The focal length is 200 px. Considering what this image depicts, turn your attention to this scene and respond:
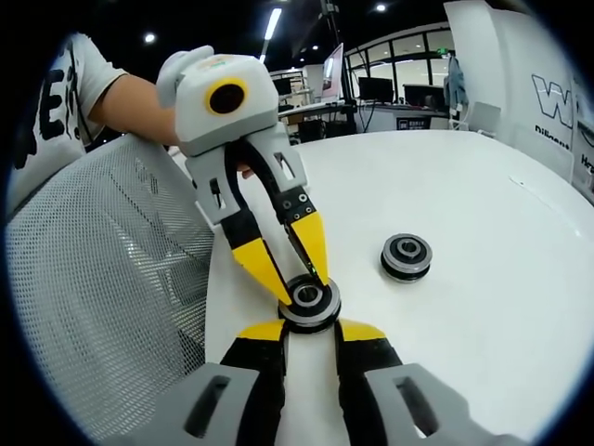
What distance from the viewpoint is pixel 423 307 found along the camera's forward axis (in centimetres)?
11.5

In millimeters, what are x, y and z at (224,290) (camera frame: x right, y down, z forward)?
(-74, 56, 161)

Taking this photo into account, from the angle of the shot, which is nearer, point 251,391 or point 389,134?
point 251,391

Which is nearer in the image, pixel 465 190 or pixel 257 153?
pixel 257 153

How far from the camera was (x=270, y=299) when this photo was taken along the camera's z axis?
14.7 cm

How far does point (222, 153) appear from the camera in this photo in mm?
121

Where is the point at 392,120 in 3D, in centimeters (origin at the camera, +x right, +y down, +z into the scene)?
(91.2, -113.3, 170.2)

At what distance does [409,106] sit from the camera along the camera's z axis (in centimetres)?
181.2

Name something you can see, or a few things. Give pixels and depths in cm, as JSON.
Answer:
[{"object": "metal wheel", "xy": [308, 299], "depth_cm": 12.2}]

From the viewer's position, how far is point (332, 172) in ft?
1.097

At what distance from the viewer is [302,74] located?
11.824 feet

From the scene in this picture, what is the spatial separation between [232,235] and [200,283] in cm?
11.1

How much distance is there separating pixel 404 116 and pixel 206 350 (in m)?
2.262

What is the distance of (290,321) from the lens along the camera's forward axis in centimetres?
11.5

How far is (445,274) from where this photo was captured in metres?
0.130

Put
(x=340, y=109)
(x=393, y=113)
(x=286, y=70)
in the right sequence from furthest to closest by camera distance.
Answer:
(x=286, y=70), (x=393, y=113), (x=340, y=109)

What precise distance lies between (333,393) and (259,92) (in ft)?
0.588

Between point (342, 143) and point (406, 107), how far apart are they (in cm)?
201.2
